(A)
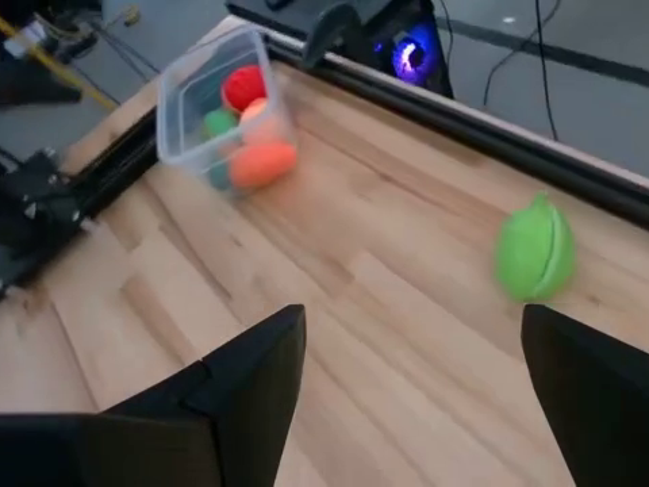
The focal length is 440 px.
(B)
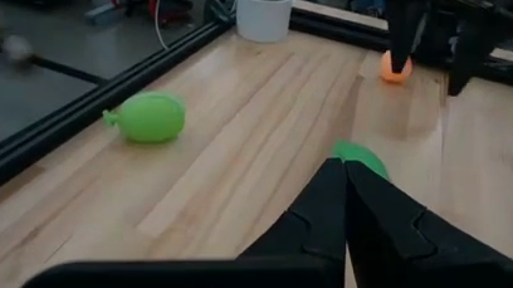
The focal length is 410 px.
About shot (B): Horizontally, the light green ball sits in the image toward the left.
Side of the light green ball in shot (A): right.
